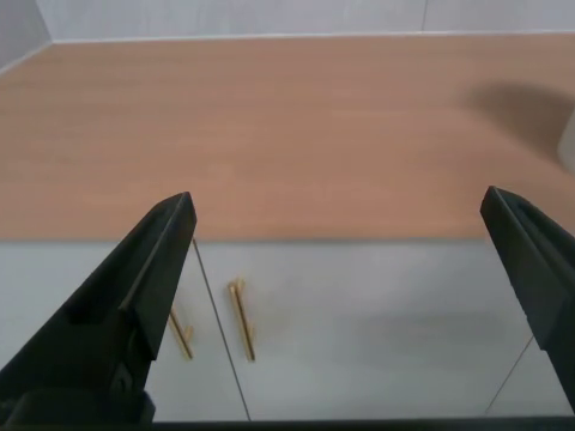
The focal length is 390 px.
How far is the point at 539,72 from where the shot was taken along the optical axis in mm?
608

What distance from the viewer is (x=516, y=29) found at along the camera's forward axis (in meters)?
0.774

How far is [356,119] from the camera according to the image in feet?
1.666

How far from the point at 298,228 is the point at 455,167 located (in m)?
0.192

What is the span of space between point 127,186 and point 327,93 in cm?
31.2

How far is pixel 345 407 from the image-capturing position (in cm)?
67.1

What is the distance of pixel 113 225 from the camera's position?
0.373 meters

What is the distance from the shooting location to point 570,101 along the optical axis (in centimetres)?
52.2

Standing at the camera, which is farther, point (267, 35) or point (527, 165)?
point (267, 35)

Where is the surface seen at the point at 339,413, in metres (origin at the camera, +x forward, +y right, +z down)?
(0.675, 0.092, 0.349)

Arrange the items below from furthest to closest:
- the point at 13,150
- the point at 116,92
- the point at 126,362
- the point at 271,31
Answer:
the point at 271,31 > the point at 116,92 > the point at 13,150 > the point at 126,362

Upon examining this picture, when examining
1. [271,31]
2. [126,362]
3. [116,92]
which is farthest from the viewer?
[271,31]

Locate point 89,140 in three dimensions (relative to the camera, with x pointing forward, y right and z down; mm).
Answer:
(503, -248, -94)

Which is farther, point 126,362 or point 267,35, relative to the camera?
point 267,35

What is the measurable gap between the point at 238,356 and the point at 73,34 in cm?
74.9

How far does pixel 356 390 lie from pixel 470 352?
195mm

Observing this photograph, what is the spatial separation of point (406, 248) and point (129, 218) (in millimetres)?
265

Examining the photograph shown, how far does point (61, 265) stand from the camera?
0.396m

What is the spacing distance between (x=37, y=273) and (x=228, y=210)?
211mm

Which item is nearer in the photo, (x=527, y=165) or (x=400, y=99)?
(x=527, y=165)

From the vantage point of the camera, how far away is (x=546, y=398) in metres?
0.643

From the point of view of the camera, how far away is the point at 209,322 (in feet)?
1.552

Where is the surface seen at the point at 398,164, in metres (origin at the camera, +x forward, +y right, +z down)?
(0.421, 0.121, -0.056)
